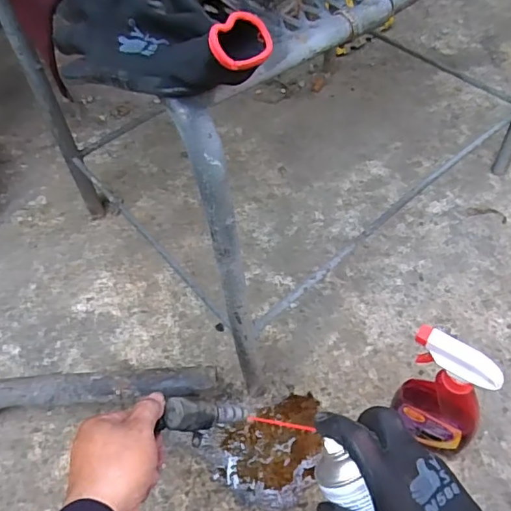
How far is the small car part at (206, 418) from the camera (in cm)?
46.6
